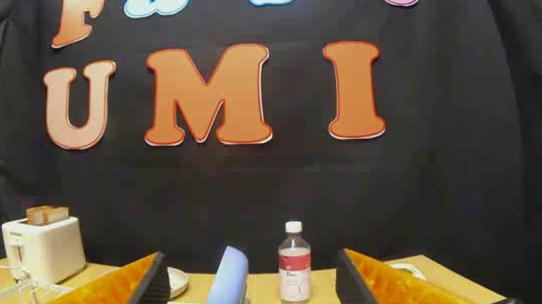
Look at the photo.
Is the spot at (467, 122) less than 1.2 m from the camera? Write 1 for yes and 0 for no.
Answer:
1
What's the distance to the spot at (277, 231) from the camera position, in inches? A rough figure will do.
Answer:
approximately 33 in
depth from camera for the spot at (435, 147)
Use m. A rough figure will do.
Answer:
approximately 0.84 m
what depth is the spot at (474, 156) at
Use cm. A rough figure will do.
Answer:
approximately 82 cm
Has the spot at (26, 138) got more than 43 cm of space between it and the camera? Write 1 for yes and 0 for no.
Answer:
1
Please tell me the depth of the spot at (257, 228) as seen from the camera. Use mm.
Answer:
approximately 843 mm
